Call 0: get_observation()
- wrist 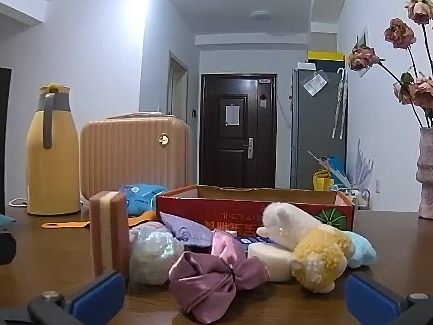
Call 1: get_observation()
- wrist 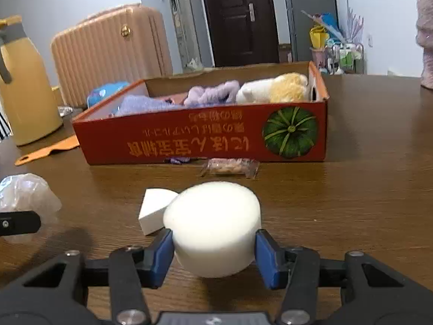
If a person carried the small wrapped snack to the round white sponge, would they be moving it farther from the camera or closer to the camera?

Closer

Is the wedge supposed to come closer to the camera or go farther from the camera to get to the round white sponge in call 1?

Closer

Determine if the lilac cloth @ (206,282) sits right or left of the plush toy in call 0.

Left

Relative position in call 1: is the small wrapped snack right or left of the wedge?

Right

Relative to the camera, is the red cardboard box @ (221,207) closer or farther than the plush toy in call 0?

Farther

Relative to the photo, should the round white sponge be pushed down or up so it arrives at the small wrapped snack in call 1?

Up

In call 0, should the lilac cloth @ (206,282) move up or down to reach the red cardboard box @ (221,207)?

Up

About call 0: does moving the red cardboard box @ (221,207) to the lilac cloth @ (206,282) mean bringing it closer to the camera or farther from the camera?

Closer

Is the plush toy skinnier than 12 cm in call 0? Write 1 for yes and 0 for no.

1

